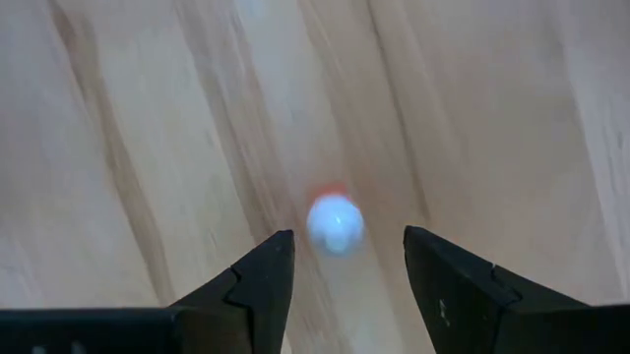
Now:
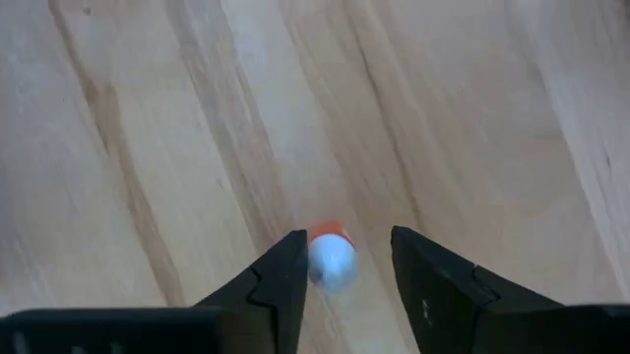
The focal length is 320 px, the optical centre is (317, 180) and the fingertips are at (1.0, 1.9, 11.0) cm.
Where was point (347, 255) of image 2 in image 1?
[353, 218]
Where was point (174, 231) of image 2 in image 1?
[158, 190]
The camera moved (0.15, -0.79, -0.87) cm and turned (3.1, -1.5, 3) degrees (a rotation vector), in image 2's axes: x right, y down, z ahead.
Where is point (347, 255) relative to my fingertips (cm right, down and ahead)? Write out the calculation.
Same point in image 1: (353, 218)
Lens distortion: small
With the camera's turn undone = (353, 218) rotated by (-3.1, 1.5, -3) degrees = (364, 234)
Disparity in y = 234 - 255 = -21 px
Pixels from centre = 234 - 180 = 54 px
Depth = (focal length × move down - pixels from centre × move ahead) / disparity = (320 × (-0.79) - 54 × (-0.87)) / (-21) = (-252.8 - (-46.98)) / (-21) = -205.82 / (-21) = 9.8 cm
Right of the camera = (x - centre x) × depth / focal length = (347 - 317) × 9.8 / 320 = 0.9 cm
Down from the camera = (y - centre y) × depth / focal length = (255 - 180) × 9.8 / 320 = 2.3 cm
Offset = (right, down, depth) - fingertips = (0.9, 2.3, 9.8) - (1.0, 1.9, 11.0) = (-0.1, 0.4, -1.2) cm
Would the fingertips close on that exact spot? yes
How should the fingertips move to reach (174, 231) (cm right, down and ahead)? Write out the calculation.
Same point in image 1: (158, 190)
Lens distortion: small
With the camera's turn undone = (158, 190) rotated by (-3.1, 1.5, -3) degrees = (169, 215)
Disparity in y = 215 - 231 = -16 px
Pixels from centre = 215 - 180 = 35 px
Depth = (focal length × move down - pixels from centre × move ahead) / disparity = (320 × (-0.79) - 35 × (-0.87)) / (-16) = (-252.8 - (-30.45)) / (-16) = -222.35 / (-16) = 13.9 cm
Right of the camera = (x - centre x) × depth / focal length = (174 - 317) × 13.9 / 320 = -6.2 cm
Down from the camera = (y - centre y) × depth / focal length = (231 - 180) × 13.9 / 320 = 2.2 cm
Offset = (right, down, depth) - fingertips = (-6.2, 2.2, 13.9) - (1.0, 1.9, 11.0) = (-7.2, 0.3, 2.9) cm
Would the fingertips close on that exact spot? no
